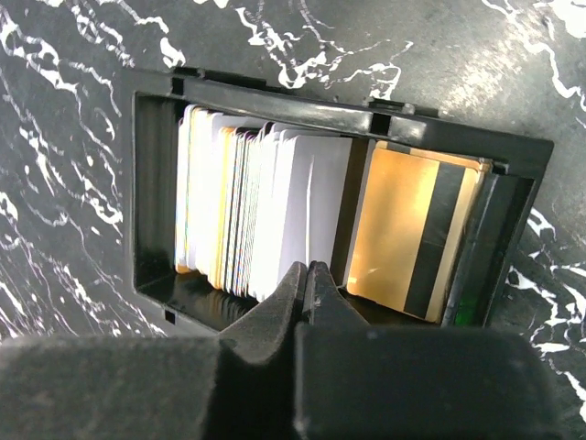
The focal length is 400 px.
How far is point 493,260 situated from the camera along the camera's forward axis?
15.2 centimetres

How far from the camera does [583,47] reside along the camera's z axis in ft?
0.513

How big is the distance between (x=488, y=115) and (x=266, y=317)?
0.496 ft

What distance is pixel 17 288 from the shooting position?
17.38 inches

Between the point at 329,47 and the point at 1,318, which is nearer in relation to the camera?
the point at 329,47

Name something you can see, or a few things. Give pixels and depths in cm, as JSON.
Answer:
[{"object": "orange-tan card", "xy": [397, 229], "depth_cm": 18.2}, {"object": "credit cards", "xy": [251, 211], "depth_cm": 19.4}, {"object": "black box", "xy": [342, 115], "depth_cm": 14.6}]

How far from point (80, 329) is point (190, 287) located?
0.791 feet

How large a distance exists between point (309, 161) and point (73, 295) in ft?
1.048

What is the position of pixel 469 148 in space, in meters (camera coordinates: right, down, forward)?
(0.061, -0.025, 0.132)

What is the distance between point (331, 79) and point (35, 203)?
316mm

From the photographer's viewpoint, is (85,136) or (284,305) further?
(85,136)

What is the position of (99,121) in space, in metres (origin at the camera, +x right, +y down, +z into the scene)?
(-0.147, -0.075, 0.317)

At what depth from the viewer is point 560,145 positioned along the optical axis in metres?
0.168

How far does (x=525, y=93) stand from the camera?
0.560ft

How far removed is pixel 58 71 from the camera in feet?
1.073

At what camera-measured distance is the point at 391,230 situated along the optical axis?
0.603 ft

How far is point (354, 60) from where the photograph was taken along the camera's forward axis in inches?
8.15

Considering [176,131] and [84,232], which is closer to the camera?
[176,131]
